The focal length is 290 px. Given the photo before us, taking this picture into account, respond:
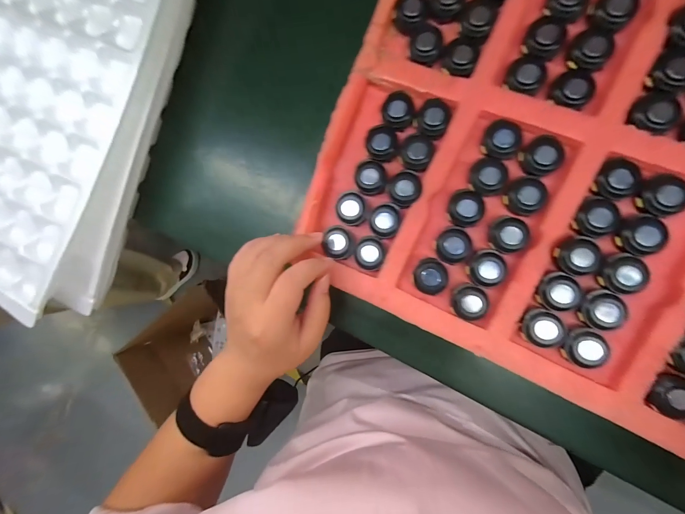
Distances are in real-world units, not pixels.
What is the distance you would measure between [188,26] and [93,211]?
0.218 meters

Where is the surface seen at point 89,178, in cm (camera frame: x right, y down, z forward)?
(-24.5, -7.6, 28.1)

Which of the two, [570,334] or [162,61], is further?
[162,61]

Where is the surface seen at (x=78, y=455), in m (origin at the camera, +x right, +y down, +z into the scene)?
(-1.224, 0.922, 1.349)

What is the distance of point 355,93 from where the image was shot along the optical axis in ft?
0.855

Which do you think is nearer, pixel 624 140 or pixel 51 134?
pixel 624 140

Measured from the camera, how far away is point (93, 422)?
1.395m

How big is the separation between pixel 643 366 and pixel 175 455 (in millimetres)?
391

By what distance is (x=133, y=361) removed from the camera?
0.842 m

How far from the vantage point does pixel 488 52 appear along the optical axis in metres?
0.233

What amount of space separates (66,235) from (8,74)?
0.184 metres

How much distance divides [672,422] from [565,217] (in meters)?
0.165

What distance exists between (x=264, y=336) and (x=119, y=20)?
1.095ft

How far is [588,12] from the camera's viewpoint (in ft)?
0.732

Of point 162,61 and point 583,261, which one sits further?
point 162,61

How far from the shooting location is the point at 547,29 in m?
0.224

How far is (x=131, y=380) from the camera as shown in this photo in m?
0.832

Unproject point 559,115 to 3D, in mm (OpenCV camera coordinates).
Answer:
(168, -109, 224)

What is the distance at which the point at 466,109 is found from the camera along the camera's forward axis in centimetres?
23.7

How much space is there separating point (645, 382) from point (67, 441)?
79.86 inches

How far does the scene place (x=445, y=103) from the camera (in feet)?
0.794
